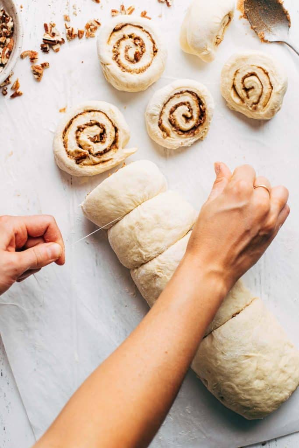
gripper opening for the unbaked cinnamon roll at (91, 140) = 9 centimetres
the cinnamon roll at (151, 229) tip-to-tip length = 9 centimetres
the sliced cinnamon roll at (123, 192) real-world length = 9 centimetres
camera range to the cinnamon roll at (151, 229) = 65 centimetres
